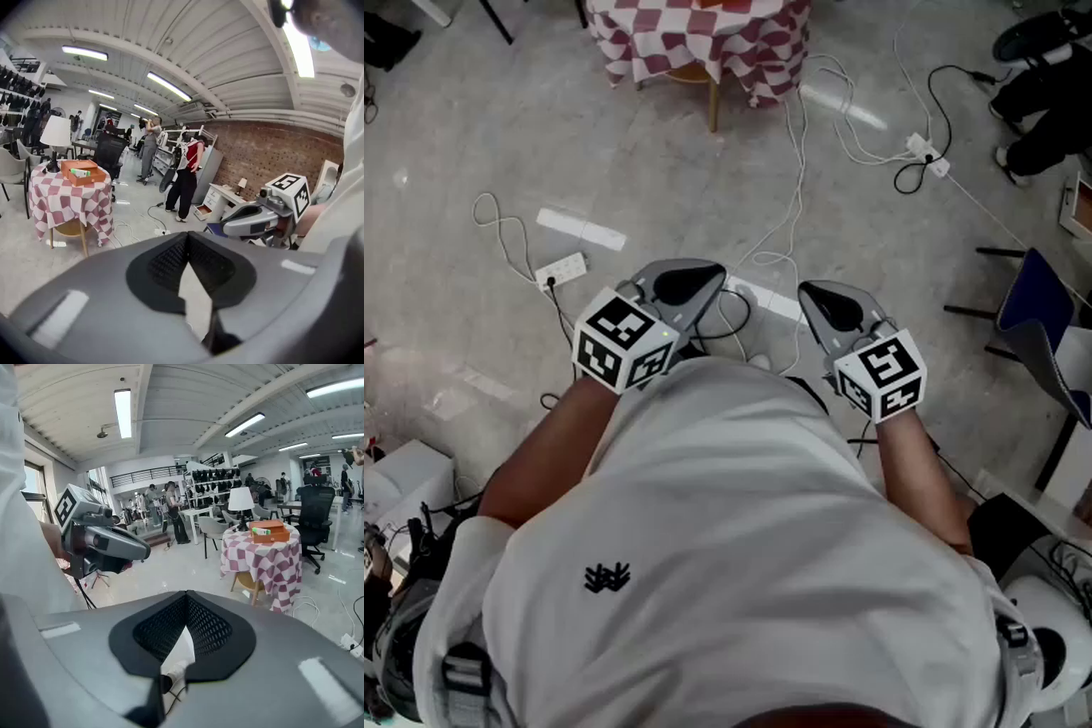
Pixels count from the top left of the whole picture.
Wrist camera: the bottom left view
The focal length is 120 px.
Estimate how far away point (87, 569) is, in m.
0.179
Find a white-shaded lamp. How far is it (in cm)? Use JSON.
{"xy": [241, 500], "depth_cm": 86.4}
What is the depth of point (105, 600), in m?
1.504
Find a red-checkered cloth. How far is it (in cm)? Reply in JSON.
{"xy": [267, 557], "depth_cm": 65.3}
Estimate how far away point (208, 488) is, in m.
3.718
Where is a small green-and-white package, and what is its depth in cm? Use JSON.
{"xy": [259, 530], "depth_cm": 75.0}
